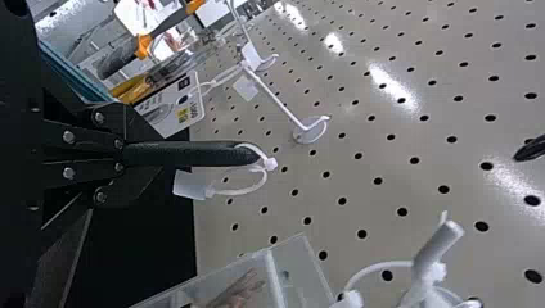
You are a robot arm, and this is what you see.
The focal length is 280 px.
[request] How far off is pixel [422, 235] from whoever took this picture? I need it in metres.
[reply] Approx. 0.164 metres.
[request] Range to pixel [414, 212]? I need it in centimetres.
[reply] Approx. 17.5 centimetres.
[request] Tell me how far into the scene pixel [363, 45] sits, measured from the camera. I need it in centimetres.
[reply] Approx. 31.5 centimetres.
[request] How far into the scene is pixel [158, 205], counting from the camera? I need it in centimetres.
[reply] Approx. 34.8 centimetres.
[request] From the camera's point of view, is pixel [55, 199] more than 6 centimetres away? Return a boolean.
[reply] True
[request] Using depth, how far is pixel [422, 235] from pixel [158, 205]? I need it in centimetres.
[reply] Approx. 29.8 centimetres.
